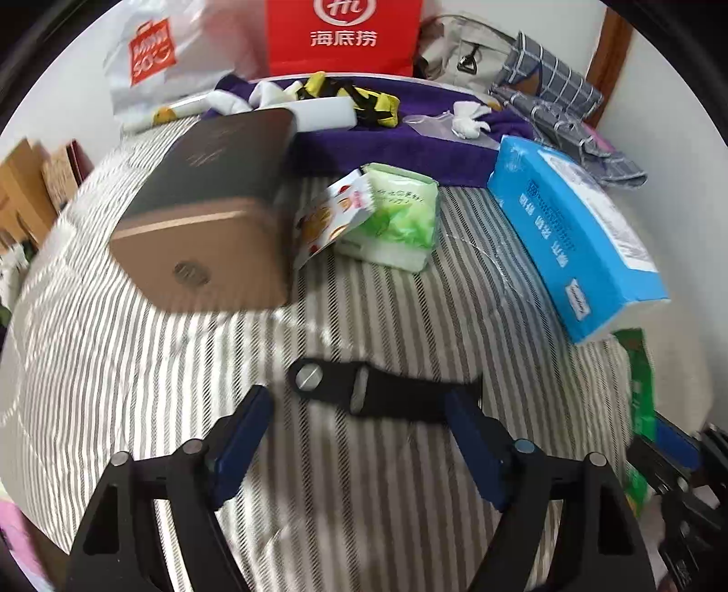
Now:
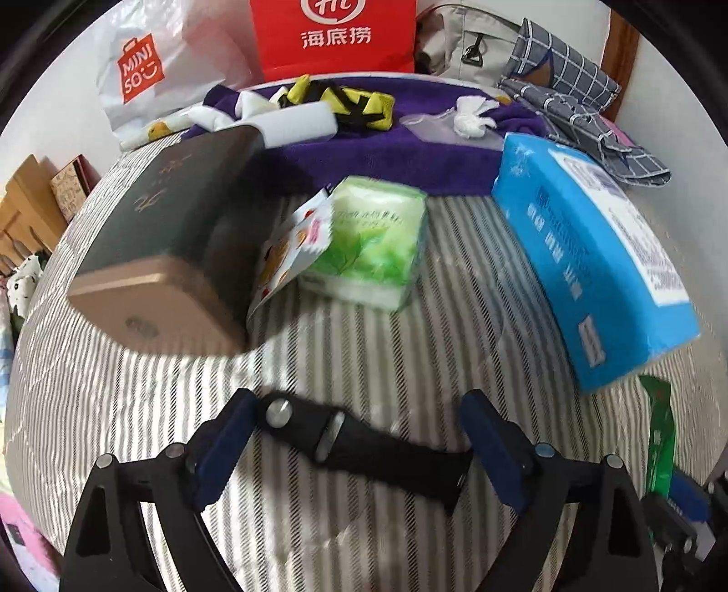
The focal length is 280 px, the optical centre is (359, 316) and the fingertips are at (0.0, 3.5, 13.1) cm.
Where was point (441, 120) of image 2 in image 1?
[440, 122]
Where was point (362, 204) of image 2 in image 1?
[387, 185]
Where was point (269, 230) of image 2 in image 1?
[298, 204]
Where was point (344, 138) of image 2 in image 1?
[360, 130]
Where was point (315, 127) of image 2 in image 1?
[337, 118]
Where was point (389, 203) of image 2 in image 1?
[409, 185]
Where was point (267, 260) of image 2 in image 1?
[303, 226]
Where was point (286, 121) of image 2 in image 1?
[314, 110]
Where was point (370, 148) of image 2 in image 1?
[388, 139]
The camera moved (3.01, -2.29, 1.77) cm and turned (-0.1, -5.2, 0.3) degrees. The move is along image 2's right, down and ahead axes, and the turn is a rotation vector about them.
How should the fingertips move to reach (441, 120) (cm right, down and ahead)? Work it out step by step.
Match in image 1: (440, 122)
Lens distortion: too large to triangulate
Depth by eye ≈ 22.5 cm
Right of the camera ≈ 8.4 cm
Down from the camera ≈ -19.9 cm
Offset = (right, down, depth) - fingertips = (8.4, -19.9, 22.5) - (0.0, 3.5, 13.1) = (8.4, -23.4, 9.4) cm
Is that point where the fingertips would close? no
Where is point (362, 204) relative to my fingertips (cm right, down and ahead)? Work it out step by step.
Match in image 1: (387, 185)
Lens distortion: small
With the camera's turn undone = (387, 185) rotated by (0.1, 5.2, -0.3) degrees = (412, 182)
Shift in x = 412 - 362 = 50 px
Pixels from centre = 412 - 359 = 53 px
Depth = (focal length * move right - pixels from centre * move ahead) / shift = (280 * 3.01 - 53 * 1.77) / 50 = (842.8 - 93.81) / 50 = 748.99 / 50 = 15.0 cm
Right of the camera ≈ 0.2 cm
Down from the camera ≈ -6.3 cm
Offset = (right, down, depth) - fingertips = (0.2, -6.3, 15.0) - (0.0, 3.5, 13.1) = (0.2, -9.8, 1.9) cm
Is that point where the fingertips would close? no
